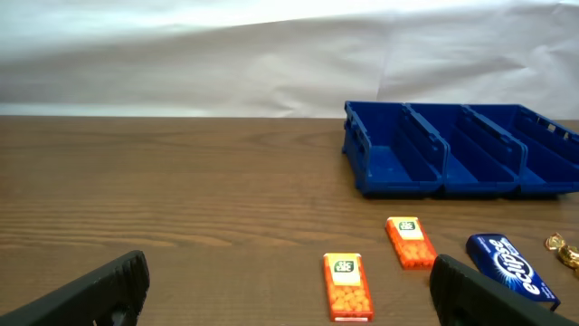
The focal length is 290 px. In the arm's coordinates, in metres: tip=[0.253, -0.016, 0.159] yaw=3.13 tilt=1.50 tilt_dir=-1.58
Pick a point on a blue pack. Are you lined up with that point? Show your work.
Blue pack: at (511, 266)
Where the gripper would land, going straight down: below the image
Error right in the image ≈ 0.212 m
Error up in the image ≈ 0.136 m
Image right, in the arm's axes = (cos(yaw), sin(yaw)) = (cos(3.13), sin(3.13)) = (-1.000, 0.012)
Image up, in the arm's axes = (-sin(yaw), cos(yaw)) = (-0.012, -1.000)
Move = error right · image right + error up · image up = 0.212 · (-1.000, 0.012) + 0.136 · (-0.012, -1.000) = (-0.214, -0.133) m
Goal = tip + move = (0.253, -0.016) + (-0.214, -0.133) = (0.039, -0.149) m
Length of the move = √((-0.214)² + (-0.133)²) = 0.252 m
Lined up (within 0.02 m)? 0.252 ≥ 0.02, so no
